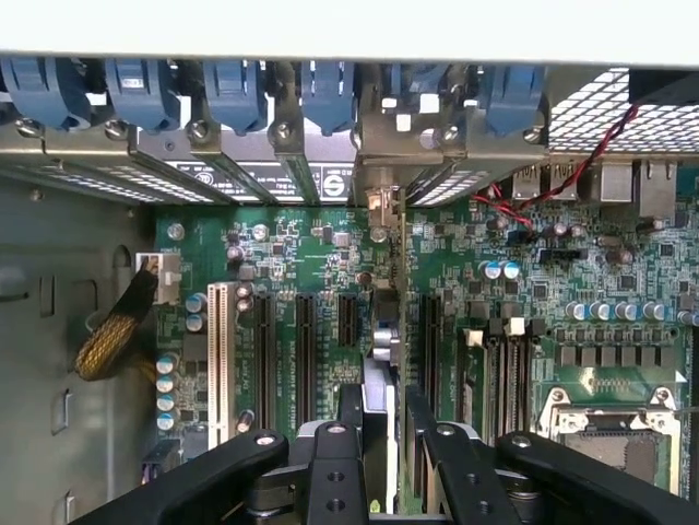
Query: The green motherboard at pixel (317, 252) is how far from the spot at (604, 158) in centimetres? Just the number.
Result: 13.6
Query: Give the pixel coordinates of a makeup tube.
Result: No makeup tube in this image.
